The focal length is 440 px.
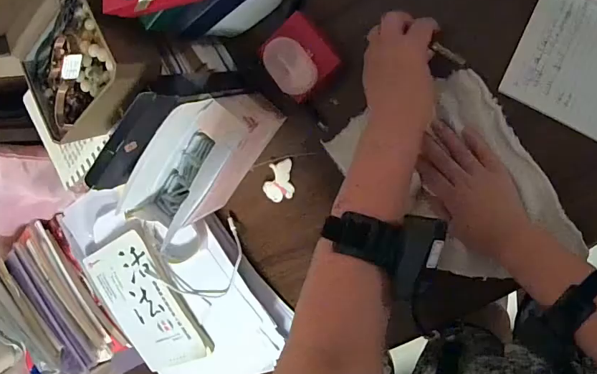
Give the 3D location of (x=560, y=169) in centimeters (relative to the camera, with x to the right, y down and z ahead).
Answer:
(28.9, -1.6, 43.2)

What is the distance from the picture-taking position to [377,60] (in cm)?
41.4

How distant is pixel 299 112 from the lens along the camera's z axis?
0.52m

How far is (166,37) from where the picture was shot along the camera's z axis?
0.43m

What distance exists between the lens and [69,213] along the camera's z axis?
2.082 ft

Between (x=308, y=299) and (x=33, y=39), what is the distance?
0.37m

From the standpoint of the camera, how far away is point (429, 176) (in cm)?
46.3

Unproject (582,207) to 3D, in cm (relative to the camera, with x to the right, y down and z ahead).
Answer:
(32.3, 3.1, 43.3)

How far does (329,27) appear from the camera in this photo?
0.48 m

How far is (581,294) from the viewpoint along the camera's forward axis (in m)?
0.35

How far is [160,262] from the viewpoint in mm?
587

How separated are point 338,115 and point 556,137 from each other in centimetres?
25.4

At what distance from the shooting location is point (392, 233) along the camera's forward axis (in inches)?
14.31

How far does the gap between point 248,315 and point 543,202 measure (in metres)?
0.39

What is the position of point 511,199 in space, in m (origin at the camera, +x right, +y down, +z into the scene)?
(0.223, 0.016, 0.429)
